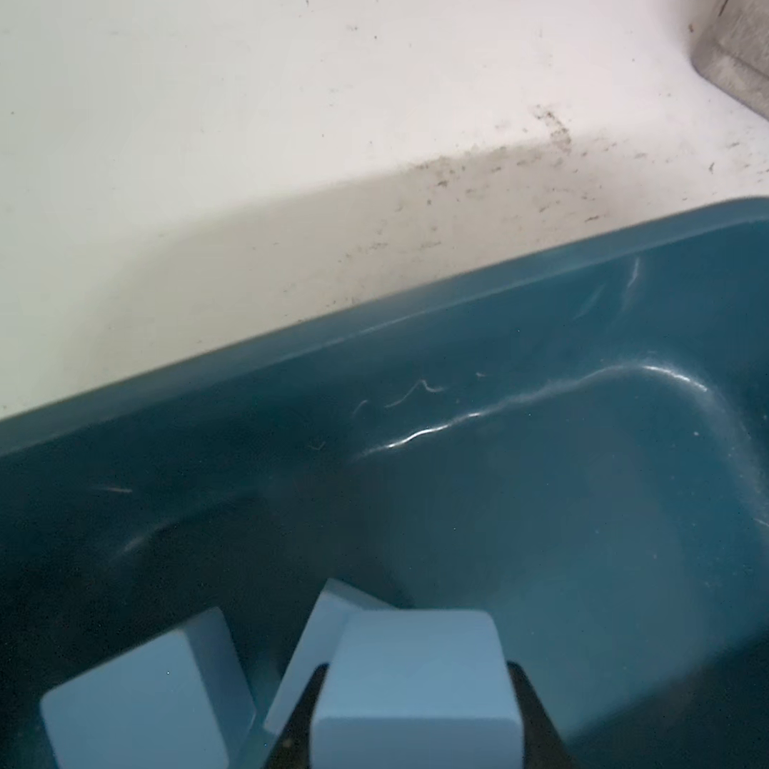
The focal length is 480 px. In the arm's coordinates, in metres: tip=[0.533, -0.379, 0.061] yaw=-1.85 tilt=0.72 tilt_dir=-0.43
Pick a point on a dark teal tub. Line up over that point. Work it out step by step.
Dark teal tub: pixel (679, 439)
Going straight down, the gripper lands at: (421, 688)
Error right in the image ≈ 0.091 m
Error up in the image ≈ 0.056 m
Image right, in the arm's axes = (cos(yaw), sin(yaw)) = (cos(-1.85), sin(-1.85)) = (-0.276, -0.961)
Image up, in the arm's axes = (-sin(yaw), cos(yaw)) = (0.961, -0.276)
Move = error right × image right + error up × image up = 0.091 × (-0.276, -0.961) + 0.056 × (0.961, -0.276) = (0.029, -0.103) m
New position = tip + move = (0.533, -0.379) + (0.029, -0.103) = (0.562, -0.482) m
Distance to move = √(0.029² + (-0.103)²) = 0.107 m
Lined up already (within 0.02 m)? 0.107 ≥ 0.02, so no
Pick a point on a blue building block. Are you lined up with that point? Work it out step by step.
Blue building block: pixel (146, 725)
Going straight down, the gripper lands at: (421, 688)
Error right in the image ≈ -0.057 m
Error up in the image ≈ -0.009 m
Image right, in the arm's axes = (cos(yaw), sin(yaw)) = (cos(-1.85), sin(-1.85)) = (-0.276, -0.961)
Image up, in the arm's axes = (-sin(yaw), cos(yaw)) = (0.961, -0.276)
Move = error right × image right + error up × image up = -0.057 × (-0.276, -0.961) + (-0.009) × (0.961, -0.276) = (0.007, 0.057) m
New position = tip + move = (0.533, -0.379) + (0.007, 0.057) = (0.540, -0.322) m
Distance to move = √(0.007² + 0.057²) = 0.057 m
Lined up (within 0.02 m)? 0.057 ≥ 0.02, so no
